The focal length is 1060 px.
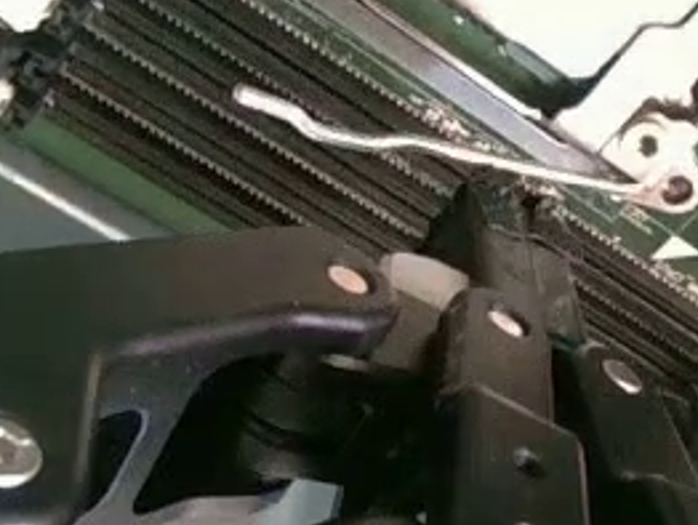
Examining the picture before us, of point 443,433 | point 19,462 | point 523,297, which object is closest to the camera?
point 19,462

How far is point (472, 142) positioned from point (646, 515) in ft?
0.32

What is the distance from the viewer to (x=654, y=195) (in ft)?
0.59

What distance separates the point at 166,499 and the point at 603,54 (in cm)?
9.9

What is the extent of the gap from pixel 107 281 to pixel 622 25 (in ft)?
0.32

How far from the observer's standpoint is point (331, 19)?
0.17 metres

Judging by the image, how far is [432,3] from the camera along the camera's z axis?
0.553 ft

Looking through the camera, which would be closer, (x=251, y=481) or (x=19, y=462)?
(x=19, y=462)

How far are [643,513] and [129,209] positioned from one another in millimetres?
126

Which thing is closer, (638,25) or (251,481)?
(251,481)

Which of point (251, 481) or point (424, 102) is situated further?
point (424, 102)

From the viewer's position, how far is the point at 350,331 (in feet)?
0.35

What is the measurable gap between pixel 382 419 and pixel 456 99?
0.08 meters

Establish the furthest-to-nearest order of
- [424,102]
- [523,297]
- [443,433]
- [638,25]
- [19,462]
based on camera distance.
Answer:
[424,102] → [638,25] → [523,297] → [443,433] → [19,462]

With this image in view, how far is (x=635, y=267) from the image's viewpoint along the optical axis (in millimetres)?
188

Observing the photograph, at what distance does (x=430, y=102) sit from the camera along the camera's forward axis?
17.9 cm

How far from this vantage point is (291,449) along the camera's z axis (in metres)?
0.11

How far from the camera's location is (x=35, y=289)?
0.289 ft

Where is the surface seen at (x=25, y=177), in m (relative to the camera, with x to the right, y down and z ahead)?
(-0.056, -0.015, 0.190)

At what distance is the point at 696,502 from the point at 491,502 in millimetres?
25

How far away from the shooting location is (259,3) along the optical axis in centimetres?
17.4

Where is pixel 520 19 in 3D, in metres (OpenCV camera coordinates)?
(0.026, -0.037, 0.161)

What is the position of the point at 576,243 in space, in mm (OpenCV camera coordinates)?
(40, -3, 184)
